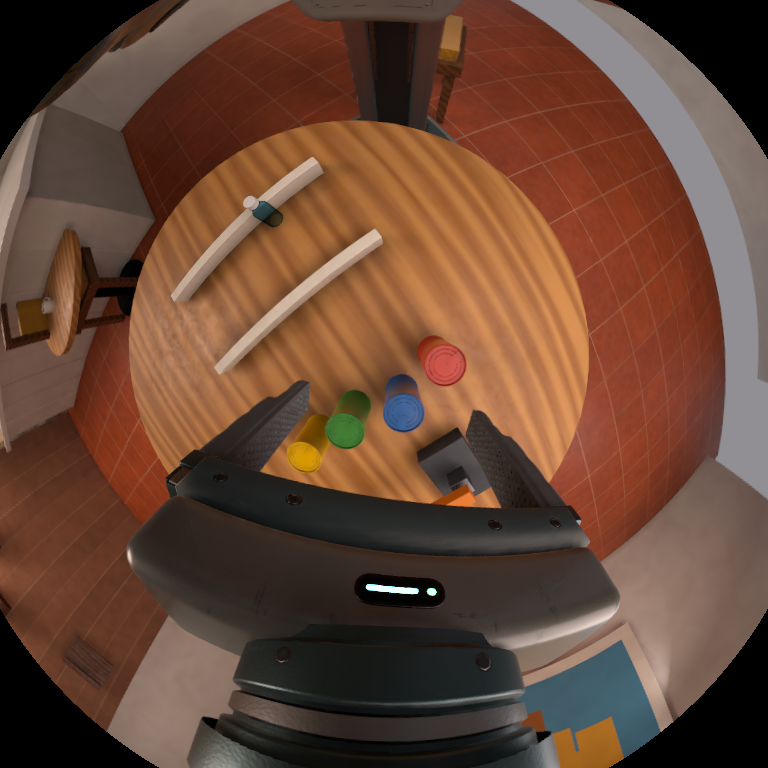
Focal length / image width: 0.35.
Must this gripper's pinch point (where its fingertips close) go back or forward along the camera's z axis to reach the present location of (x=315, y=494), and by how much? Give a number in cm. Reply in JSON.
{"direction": "back", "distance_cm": 13.7}

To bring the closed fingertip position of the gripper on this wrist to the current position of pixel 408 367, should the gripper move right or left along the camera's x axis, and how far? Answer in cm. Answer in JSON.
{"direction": "right", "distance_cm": 4.0}

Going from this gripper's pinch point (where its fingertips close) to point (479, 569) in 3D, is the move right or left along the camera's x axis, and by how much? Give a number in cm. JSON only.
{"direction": "right", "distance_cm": 1.8}

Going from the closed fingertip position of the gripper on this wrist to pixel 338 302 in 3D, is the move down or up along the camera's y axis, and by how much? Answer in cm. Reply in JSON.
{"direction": "up", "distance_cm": 16.8}

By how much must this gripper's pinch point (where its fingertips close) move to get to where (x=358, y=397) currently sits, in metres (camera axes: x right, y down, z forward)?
(-0.050, 0.004, 0.268)

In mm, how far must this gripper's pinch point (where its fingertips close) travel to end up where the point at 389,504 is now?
136

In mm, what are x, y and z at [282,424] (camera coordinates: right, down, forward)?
(-60, 24, 150)

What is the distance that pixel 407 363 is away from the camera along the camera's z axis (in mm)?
491

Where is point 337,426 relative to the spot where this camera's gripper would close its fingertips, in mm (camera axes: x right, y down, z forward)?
(-76, 45, 197)

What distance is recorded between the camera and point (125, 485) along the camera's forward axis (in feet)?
5.621

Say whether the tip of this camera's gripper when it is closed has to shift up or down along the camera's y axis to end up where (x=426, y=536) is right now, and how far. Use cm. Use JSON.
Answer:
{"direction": "down", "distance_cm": 1.9}

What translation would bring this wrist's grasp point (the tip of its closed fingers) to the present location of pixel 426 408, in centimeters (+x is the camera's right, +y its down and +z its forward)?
(7.8, 2.7, 30.7)

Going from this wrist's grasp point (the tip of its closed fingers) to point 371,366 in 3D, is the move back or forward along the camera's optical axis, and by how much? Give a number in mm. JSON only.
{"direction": "forward", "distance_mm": 288}

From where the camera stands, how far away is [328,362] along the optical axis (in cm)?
49.6

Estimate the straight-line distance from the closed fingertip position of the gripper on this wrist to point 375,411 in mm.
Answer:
315

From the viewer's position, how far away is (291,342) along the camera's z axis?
1.600 feet

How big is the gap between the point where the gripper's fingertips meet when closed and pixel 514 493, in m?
0.115

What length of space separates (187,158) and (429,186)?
5.954 feet

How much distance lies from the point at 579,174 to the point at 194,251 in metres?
1.875

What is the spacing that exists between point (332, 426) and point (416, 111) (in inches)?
38.88
